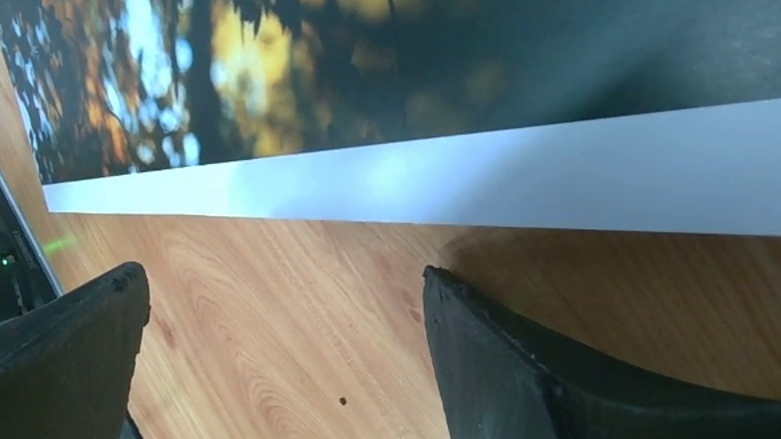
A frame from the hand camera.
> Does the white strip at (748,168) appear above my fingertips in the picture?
Yes
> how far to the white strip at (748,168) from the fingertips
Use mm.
Around 100mm
